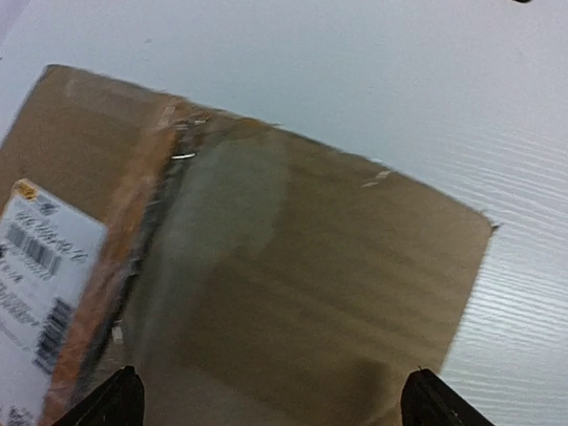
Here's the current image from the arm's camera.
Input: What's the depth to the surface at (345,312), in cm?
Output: about 12.1 cm
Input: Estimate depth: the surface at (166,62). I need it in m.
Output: about 0.256 m
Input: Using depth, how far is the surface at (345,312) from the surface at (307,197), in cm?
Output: about 4.4 cm
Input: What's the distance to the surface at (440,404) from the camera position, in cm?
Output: about 7.5 cm
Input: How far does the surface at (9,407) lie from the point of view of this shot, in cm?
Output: about 12.6 cm
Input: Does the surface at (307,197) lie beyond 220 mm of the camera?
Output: no
